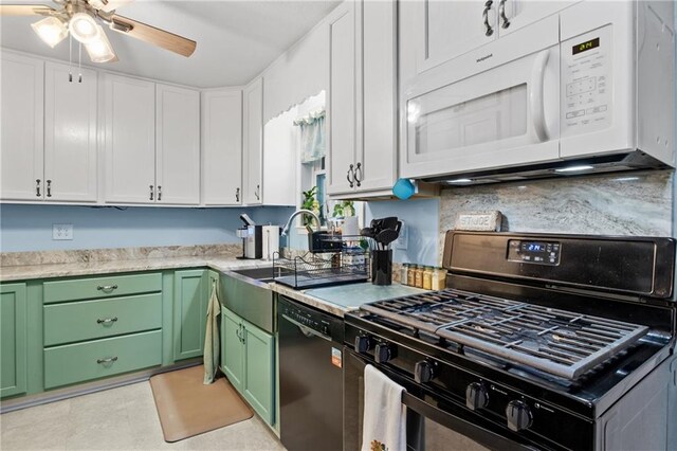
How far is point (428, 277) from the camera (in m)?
1.660
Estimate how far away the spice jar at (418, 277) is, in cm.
171.3
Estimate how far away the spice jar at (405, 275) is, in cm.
181.9
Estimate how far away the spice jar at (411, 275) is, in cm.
176.3
